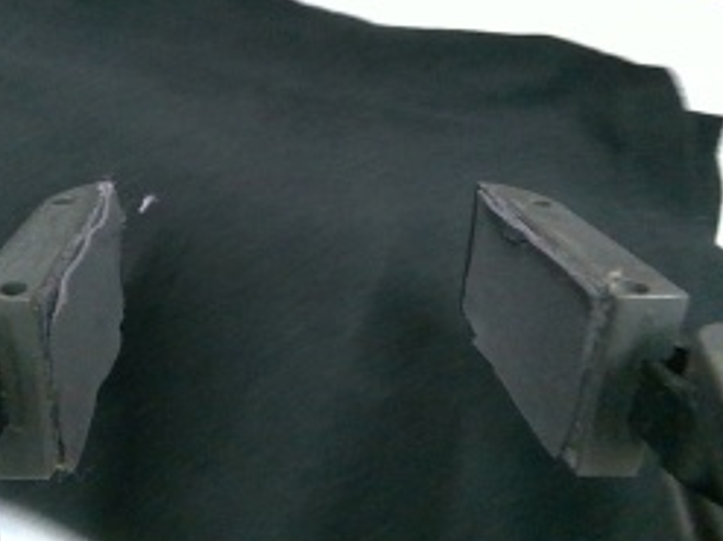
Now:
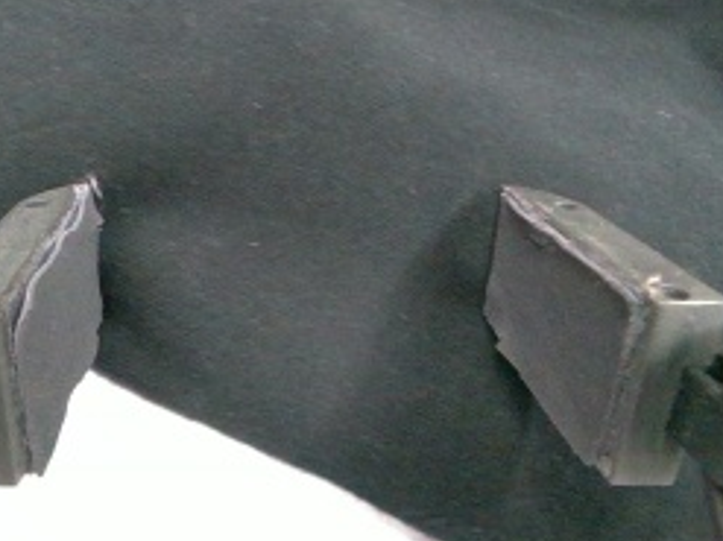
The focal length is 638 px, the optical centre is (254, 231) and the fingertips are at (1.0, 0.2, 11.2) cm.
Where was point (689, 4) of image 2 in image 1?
[573, 81]
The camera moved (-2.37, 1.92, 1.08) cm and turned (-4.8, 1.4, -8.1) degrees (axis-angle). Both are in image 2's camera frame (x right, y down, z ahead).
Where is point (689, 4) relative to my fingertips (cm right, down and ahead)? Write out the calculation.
In image 1: (573, 81)
Lens distortion: small
Corrected for the turn = (573, 81) rotated by (4.8, -1.4, 8.1) degrees = (582, 72)
Parallax in x = 582 - 689 = -107 px
Pixels from centre = 582 - 254 = 328 px
Depth = (focal length * move right - pixels from centre * move ahead) / parallax = (638 * (-2.37) - 328 * 1.08) / (-107) = (-1512.06 - 354.24) / (-107) = -1866.3 / (-107) = 17.4 cm
Right of the camera ≈ 12.0 cm
Down from the camera ≈ -6.3 cm
From the fingertips = (right, down, depth) - fingertips = (12.0, -6.3, 17.4) - (1.0, 0.2, 11.2) = (11.0, -6.5, 6.2) cm
Between the fingers? no
